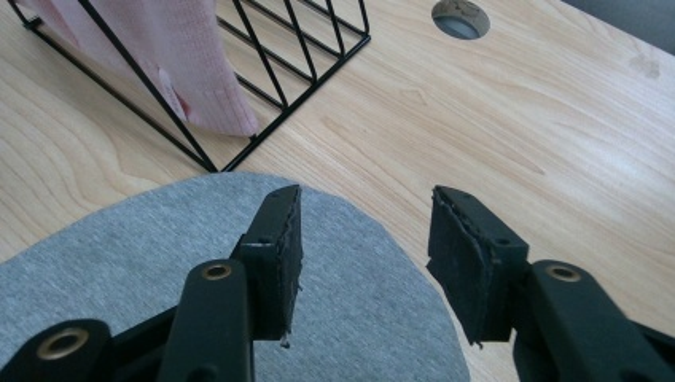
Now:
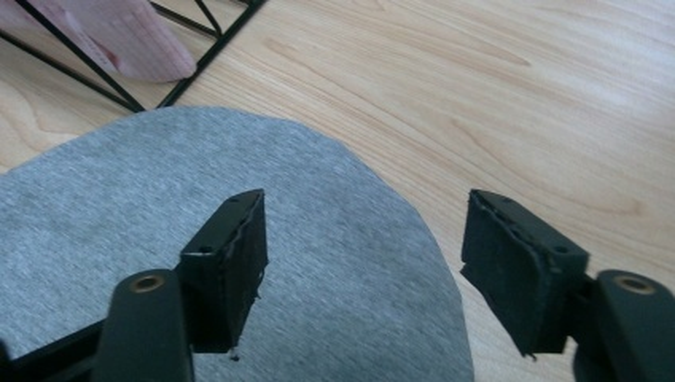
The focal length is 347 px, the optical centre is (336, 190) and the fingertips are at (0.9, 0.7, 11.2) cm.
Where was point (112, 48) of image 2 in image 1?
[191, 103]
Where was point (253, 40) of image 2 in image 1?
[313, 116]
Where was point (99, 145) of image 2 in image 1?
[176, 198]
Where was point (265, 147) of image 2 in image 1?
[316, 218]
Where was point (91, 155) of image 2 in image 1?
[168, 205]
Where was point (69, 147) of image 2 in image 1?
[150, 196]
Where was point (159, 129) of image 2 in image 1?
[229, 190]
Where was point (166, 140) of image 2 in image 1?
[233, 201]
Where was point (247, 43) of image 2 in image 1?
[307, 119]
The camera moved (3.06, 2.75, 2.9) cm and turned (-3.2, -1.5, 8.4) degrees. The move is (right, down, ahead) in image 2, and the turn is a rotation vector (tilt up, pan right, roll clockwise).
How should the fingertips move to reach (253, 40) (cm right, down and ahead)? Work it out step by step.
Same point in image 1: (313, 116)
Lens distortion: small
With the camera's turn undone = (313, 116) rotated by (3.2, 1.5, -8.4) degrees = (310, 99)
Parallax in y = 99 - 40 = 59 px
Pixels from centre = 99 - 190 = -91 px
Depth = (focal length * move down - pixels from centre * move ahead) / parallax = (347 * 2.75 - (-91) * 2.9) / 59 = (954.25 - (-263.9)) / 59 = 1218.15 / 59 = 20.6 cm
Right of the camera = (x - centre x) * depth / focal length = (253 - 336) * 20.6 / 347 = -4.9 cm
Down from the camera = (y - centre y) * depth / focal length = (40 - 190) * 20.6 / 347 = -8.9 cm
From the fingertips = (right, down, depth) - fingertips = (-4.9, -8.9, 20.6) - (0.9, 0.7, 11.2) = (-5.8, -9.6, 9.4) cm
Is that point where the fingertips would close? no
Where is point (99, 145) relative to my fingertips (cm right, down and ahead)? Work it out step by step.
Same point in image 1: (176, 198)
Lens distortion: small
With the camera's turn undone = (176, 198) rotated by (3.2, 1.5, -8.4) degrees = (189, 201)
Parallax in x = 189 - 99 = 90 px
Pixels from centre = 189 - 336 = -147 px
Depth = (focal length * move right - pixels from centre * move ahead) / parallax = (347 * 3.06 - (-147) * 2.9) / 90 = (1061.82 - (-426.3)) / 90 = 1488.12 / 90 = 16.5 cm
Right of the camera: about -11.4 cm
Down from the camera: about -2.2 cm
From the fingertips = (right, down, depth) - fingertips = (-11.4, -2.2, 16.5) - (0.9, 0.7, 11.2) = (-12.3, -2.9, 5.3) cm
Is that point where the fingertips would close? no
